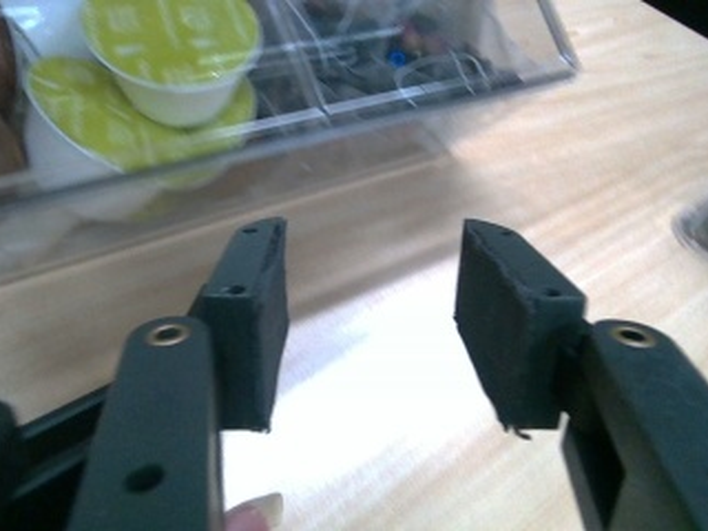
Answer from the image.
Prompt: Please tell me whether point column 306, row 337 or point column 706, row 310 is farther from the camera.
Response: point column 706, row 310

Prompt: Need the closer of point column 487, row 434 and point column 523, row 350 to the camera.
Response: point column 523, row 350

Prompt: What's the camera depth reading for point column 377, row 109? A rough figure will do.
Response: approx. 185 millimetres

